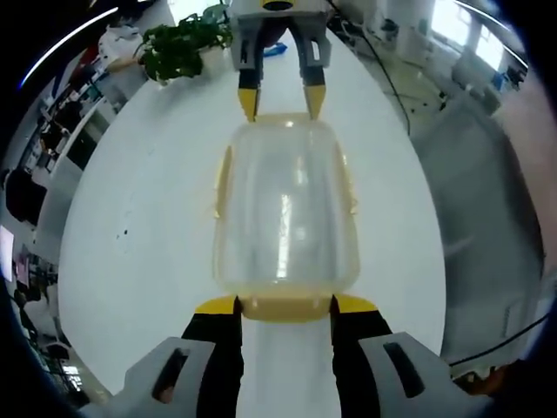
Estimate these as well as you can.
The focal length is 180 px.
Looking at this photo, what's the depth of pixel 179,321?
21.2 centimeters
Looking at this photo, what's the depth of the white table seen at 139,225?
28.7 centimeters
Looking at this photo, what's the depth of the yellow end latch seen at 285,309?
11.4 centimeters
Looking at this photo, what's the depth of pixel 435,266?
20.1 centimeters
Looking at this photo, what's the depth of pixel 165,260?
25.4 centimeters
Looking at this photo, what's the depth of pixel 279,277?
18.8 centimeters
